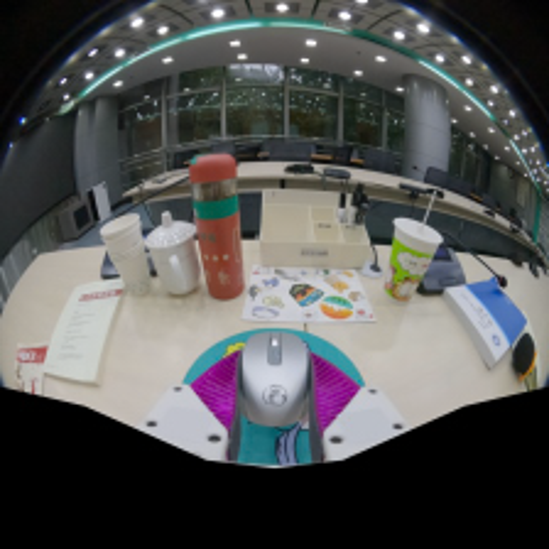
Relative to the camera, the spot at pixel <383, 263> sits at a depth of 17.7 inches.
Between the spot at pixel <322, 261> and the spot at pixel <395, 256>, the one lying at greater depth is the spot at pixel <322, 261>.
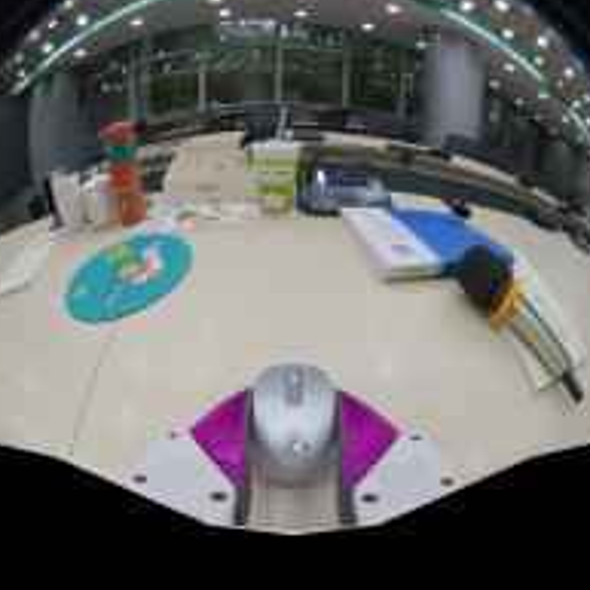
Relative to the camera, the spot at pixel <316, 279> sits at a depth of 13.4 inches.
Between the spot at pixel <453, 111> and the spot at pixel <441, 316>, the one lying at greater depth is the spot at pixel <453, 111>.
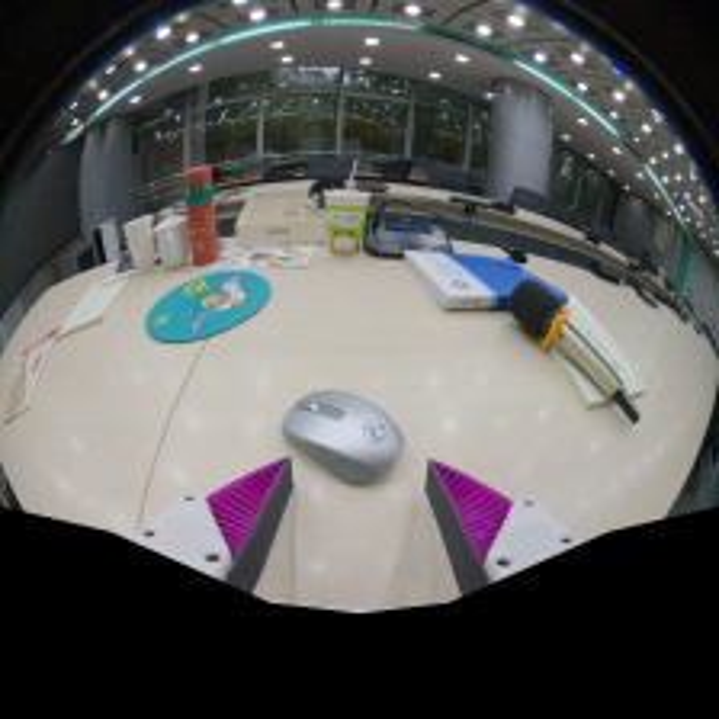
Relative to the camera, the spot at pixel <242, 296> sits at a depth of 15.9 inches.
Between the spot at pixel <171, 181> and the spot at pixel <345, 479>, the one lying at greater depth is the spot at pixel <171, 181>.
